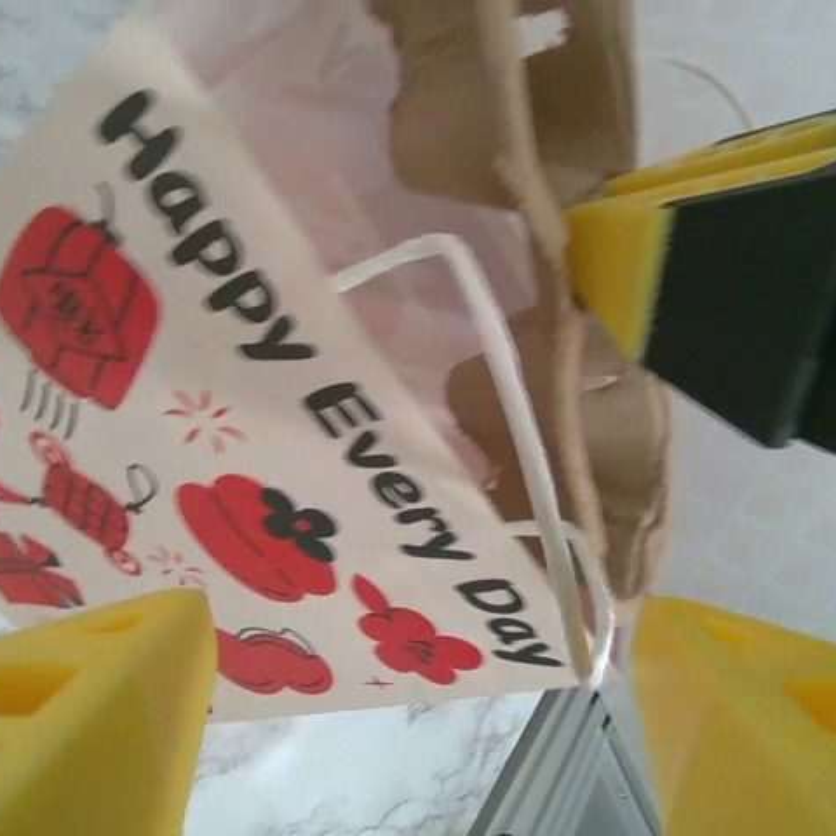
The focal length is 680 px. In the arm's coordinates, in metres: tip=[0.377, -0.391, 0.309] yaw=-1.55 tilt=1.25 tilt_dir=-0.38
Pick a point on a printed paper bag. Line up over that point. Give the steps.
Printed paper bag: at (129, 399)
Spot straight below the gripper: left of the image
Error right in the image: about -0.005 m (measured in the arm's xy plane; from this camera angle, the point appears right of the landing spot)
Error up in the image: about 0.079 m
Image right, in the arm's axes = (cos(yaw), sin(yaw)) = (cos(-1.55), sin(-1.55)) = (0.021, -1.000)
Image up, in the arm's axes = (-sin(yaw), cos(yaw)) = (1.000, 0.021)
Move = error right * image right + error up * image up = -0.005 * (0.021, -1.000) + 0.079 * (1.000, 0.021) = (0.079, 0.007) m
Target = tip + move = (0.377, -0.391) + (0.079, 0.007) = (0.456, -0.384) m
Distance to move = sqrt(0.079^2 + 0.007^2) = 0.079 m
Already lined up (within 0.02 m)? 0.079 >= 0.02, so no
